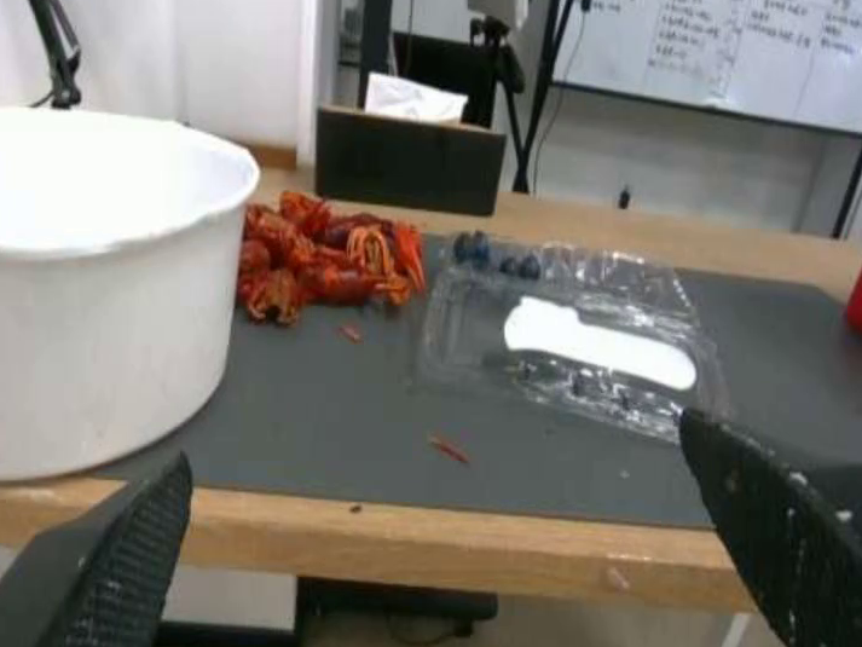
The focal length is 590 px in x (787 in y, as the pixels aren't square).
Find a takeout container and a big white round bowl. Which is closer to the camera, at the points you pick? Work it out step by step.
Takeout container: at (571, 336), depth ≈ 39.0 cm
Big white round bowl: at (9, 273), depth ≈ 21.1 cm
Compare the depths: 21.1 < 39.0
Closer to the camera: big white round bowl
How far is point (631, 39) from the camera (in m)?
2.530
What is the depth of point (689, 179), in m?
3.093
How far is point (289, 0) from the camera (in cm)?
76.2
